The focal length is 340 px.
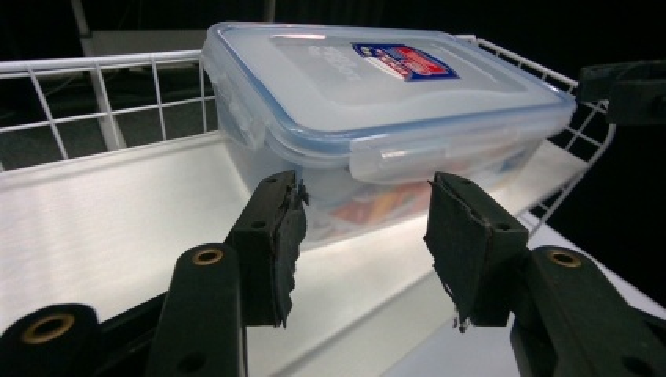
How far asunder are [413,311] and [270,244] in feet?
1.086

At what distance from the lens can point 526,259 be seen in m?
0.070

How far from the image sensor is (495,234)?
0.071 m

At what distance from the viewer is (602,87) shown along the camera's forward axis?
0.791ft

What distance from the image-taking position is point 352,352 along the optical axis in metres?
0.320

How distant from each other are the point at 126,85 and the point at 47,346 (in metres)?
2.089

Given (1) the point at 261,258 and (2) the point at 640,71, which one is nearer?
(1) the point at 261,258

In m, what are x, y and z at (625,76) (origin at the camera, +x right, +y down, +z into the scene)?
(0.202, -0.078, 0.234)

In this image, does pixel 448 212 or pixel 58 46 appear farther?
pixel 58 46

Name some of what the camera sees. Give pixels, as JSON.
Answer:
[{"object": "box", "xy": [377, 95]}]

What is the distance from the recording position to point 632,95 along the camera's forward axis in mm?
196

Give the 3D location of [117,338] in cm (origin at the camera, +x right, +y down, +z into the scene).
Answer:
(-3.8, 2.7, 6.0)

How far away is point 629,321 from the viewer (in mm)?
52

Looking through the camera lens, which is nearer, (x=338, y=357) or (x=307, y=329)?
(x=307, y=329)

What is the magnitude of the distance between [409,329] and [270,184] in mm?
305

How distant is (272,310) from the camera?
0.079 m

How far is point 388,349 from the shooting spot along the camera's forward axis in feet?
1.082
